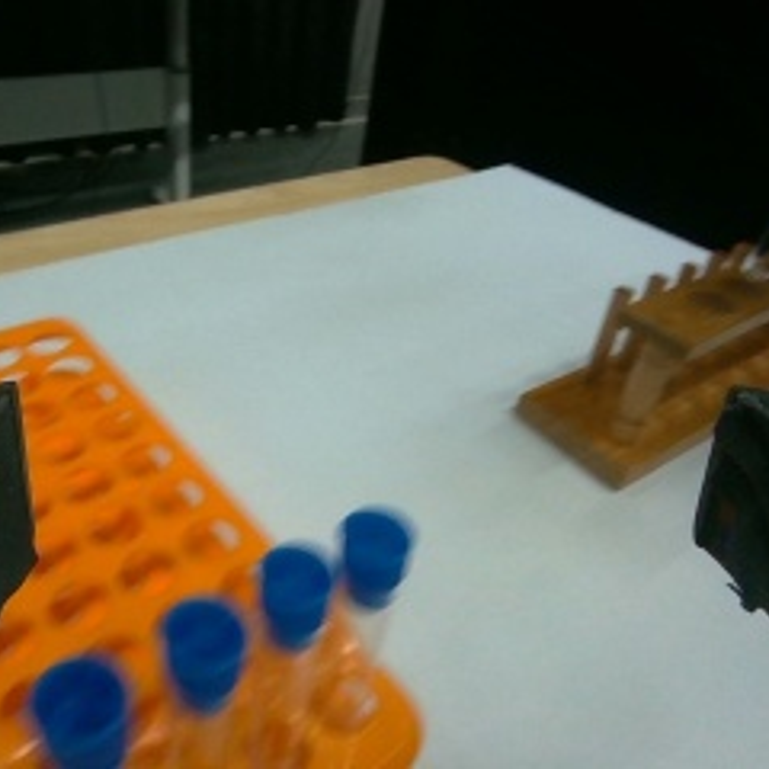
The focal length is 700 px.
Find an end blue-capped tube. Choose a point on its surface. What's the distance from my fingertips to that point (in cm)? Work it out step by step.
Where the fingertips would meet: pixel (357, 431), depth ≈ 11.4 cm
End blue-capped tube: pixel (78, 703), depth ≈ 11.3 cm
Forward = object depth − fingertip depth = 11.3 − 11.4 = -0.1 cm
Right of the fingertips ≈ -4.5 cm
Down from the fingertips ≈ 4.4 cm
Straight-line distance = √(forward² + right² + down²) = √((-0.1)² + (-4.5)² + 4.4²) = 6.3 cm
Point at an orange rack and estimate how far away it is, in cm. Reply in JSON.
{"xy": [145, 536], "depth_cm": 22.7}
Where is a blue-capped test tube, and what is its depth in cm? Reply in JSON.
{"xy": [376, 527], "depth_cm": 15.3}
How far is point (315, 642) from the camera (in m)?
0.147
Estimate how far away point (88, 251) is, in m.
0.520
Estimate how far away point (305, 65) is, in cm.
257.2
